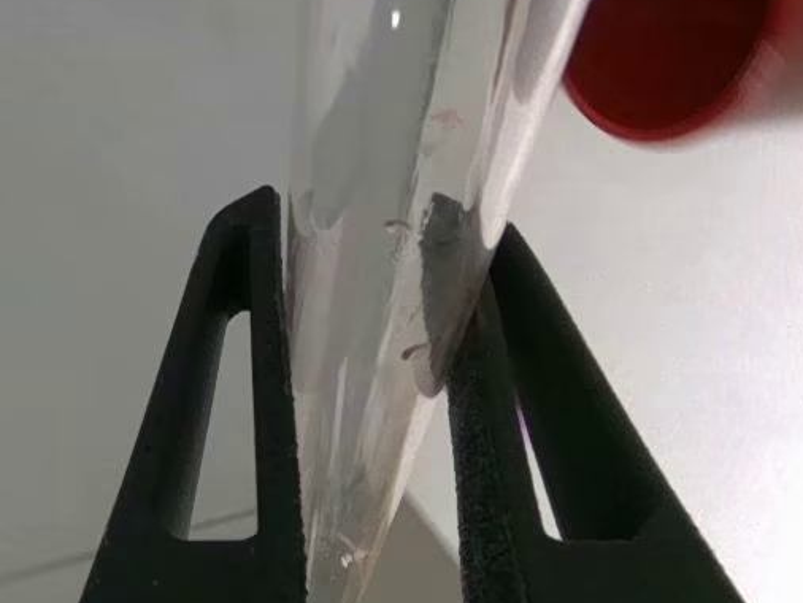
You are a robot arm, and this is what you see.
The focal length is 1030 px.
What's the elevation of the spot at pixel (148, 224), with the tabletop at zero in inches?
5.4
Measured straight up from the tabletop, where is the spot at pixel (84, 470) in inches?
6.6
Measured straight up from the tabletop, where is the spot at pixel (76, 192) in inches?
6.7
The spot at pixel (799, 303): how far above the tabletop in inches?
0.0
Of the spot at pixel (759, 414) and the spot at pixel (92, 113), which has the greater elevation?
spot at pixel (92, 113)
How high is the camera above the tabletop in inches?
11.4
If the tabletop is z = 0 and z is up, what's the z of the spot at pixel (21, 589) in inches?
8.0
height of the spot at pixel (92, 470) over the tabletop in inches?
6.4
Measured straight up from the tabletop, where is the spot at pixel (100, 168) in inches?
6.2
